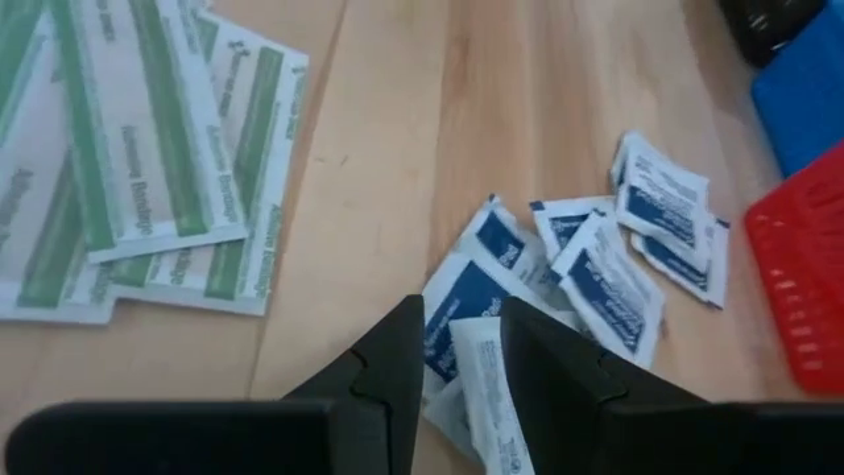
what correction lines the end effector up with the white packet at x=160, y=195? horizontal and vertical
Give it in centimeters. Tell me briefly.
Slide 7.9 centimeters left and 2.7 centimeters up.
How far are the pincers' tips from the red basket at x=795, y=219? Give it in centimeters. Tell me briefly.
Estimated at 18.4 centimeters.
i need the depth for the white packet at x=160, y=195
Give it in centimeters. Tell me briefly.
Approximately 11.0 centimeters.
